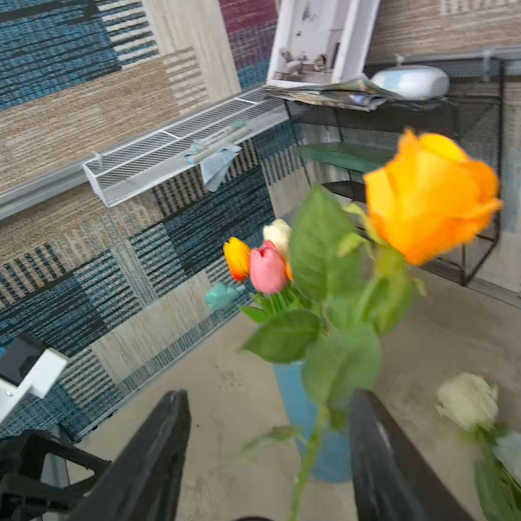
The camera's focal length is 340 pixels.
(1) Move the jaws to point at the orange rose @ (433, 192): how far each way?
A: 3 inches left; 1 inch up
B: 3 inches right; 1 inch up
C: 3 inches right; 1 inch down
D: 3 inches left; 1 inch down
Solution: B
(2) Estimate how much forward motion is left before the fingertips come level with the orange rose @ (433, 192).
A: 3 inches
B: 5 inches
Solution: A
(3) What depth would a depth sensor at the camera report for the pink tulip @ (268, 274)?
A: 25 inches
B: 17 inches
C: 12 inches
D: 35 inches
Solution: C
